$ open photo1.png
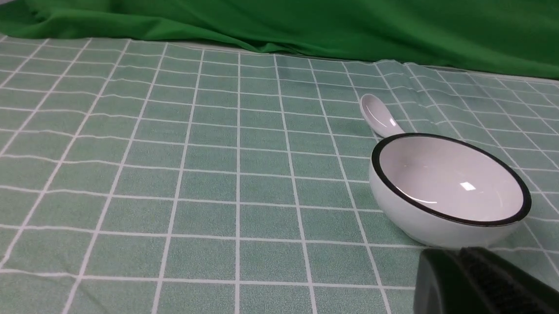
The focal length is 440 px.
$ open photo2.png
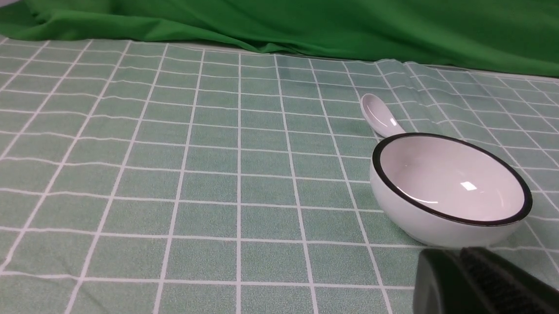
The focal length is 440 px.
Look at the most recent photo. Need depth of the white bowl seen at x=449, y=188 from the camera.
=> 35.5 cm.
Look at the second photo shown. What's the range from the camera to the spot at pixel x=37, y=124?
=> Roughly 40.4 cm.
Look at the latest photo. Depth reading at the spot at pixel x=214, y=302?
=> Roughly 26.7 cm from the viewpoint.
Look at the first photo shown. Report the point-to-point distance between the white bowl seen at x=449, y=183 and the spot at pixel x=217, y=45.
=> That's roughly 36.9 cm.
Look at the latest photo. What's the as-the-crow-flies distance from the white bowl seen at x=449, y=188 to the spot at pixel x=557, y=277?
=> About 9.7 cm apart.
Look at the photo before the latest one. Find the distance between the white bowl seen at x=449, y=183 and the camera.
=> Its depth is about 35.8 cm.
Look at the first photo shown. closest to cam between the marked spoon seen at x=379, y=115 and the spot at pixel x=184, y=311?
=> The spot at pixel x=184, y=311, by the look of it.
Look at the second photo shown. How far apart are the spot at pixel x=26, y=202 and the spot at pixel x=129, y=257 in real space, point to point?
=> It's about 9.6 cm.
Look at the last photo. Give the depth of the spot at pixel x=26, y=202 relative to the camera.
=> Approximately 32.1 cm.
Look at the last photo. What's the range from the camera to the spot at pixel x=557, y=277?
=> The spot at pixel x=557, y=277 sits about 31.8 cm away.
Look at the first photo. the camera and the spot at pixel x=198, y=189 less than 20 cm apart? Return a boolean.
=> false
